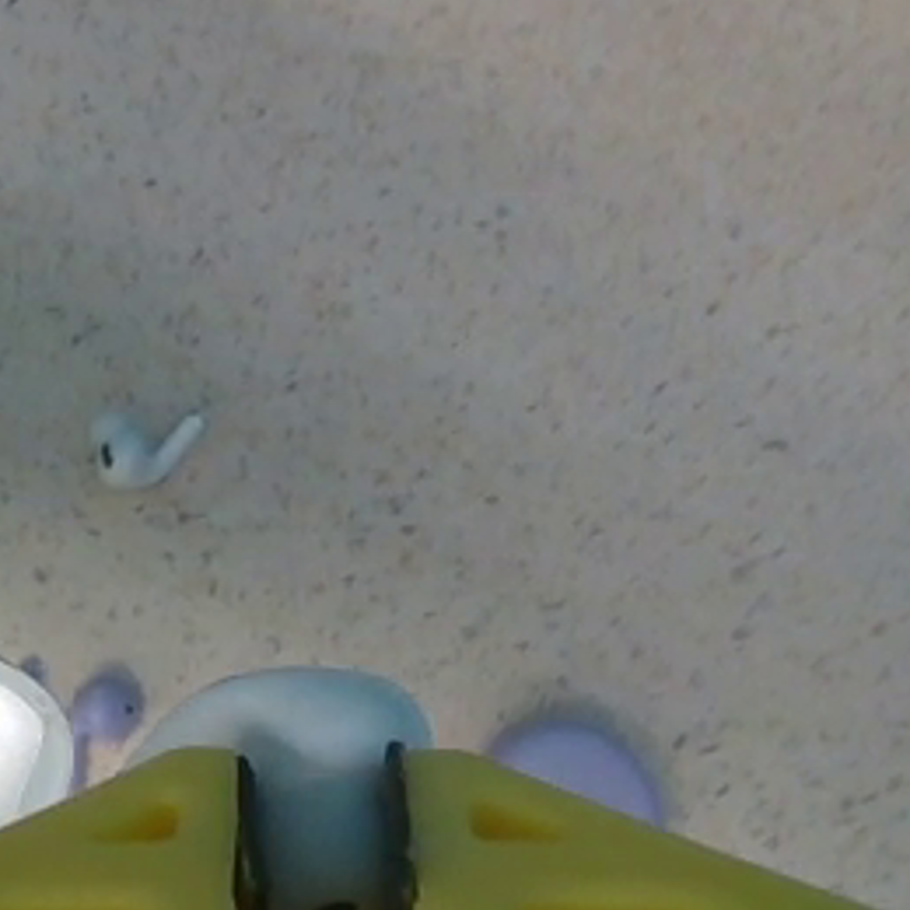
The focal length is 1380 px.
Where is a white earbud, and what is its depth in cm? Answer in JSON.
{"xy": [131, 460], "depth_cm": 36.4}
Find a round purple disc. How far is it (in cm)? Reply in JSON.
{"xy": [582, 757], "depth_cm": 34.0}
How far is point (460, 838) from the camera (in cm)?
7.5
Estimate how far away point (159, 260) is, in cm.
40.5
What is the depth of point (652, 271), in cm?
43.1
